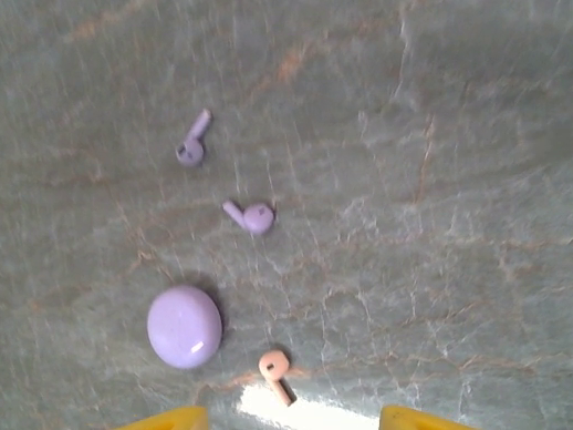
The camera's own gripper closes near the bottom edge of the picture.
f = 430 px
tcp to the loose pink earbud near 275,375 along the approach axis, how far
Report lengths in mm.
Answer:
118 mm
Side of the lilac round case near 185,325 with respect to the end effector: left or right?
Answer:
left
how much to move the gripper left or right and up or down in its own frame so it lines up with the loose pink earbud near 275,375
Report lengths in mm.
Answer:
9 mm left / 87 mm down
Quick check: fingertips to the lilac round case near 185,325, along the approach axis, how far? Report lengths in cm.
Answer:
14.0 cm
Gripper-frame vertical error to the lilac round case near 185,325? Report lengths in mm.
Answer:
70 mm down
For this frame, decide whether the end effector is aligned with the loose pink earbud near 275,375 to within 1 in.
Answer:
no
